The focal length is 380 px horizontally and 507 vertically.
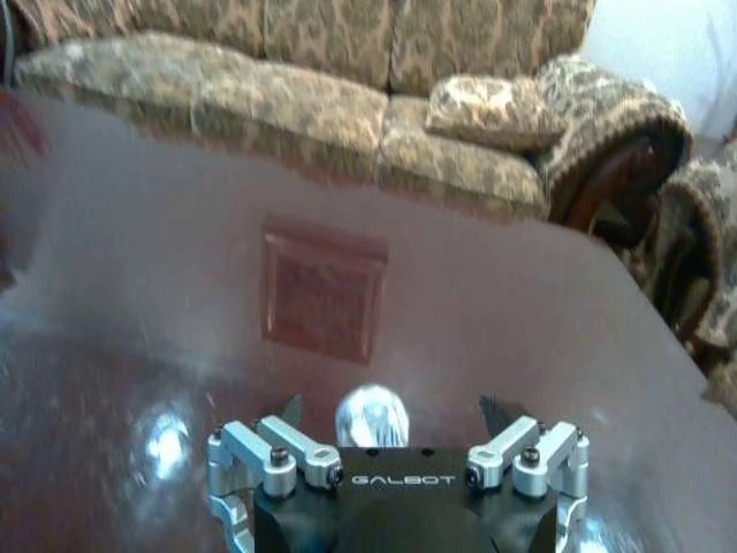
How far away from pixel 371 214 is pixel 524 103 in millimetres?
823

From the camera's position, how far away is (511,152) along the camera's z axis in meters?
1.21

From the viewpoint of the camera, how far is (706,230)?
35.98 inches

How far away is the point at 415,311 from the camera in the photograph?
1.662 ft

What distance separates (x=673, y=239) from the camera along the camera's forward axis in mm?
1046

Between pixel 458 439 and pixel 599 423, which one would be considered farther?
pixel 599 423

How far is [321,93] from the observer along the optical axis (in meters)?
1.30

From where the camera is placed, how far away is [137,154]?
0.68 m

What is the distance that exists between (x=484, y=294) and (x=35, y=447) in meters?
0.52

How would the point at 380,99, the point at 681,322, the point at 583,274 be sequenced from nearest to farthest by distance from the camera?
the point at 583,274, the point at 681,322, the point at 380,99

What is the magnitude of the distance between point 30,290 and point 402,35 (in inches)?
57.63

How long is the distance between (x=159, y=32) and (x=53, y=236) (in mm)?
1410

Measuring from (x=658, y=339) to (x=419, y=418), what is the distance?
435mm

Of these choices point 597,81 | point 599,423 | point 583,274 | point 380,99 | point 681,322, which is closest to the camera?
point 599,423

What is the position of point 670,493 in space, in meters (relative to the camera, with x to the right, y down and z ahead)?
(0.302, 0.161, 0.377)

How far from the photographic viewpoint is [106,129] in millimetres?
727

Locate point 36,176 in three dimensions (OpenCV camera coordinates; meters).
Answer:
(-0.511, -0.120, 0.566)

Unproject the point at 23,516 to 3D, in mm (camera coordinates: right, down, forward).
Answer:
(-243, 123, 261)

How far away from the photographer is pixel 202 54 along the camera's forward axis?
141.1 centimetres

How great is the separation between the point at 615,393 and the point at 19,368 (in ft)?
2.10

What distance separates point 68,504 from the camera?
0.27 metres

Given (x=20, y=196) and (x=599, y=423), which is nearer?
(x=599, y=423)

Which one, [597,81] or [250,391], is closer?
[250,391]
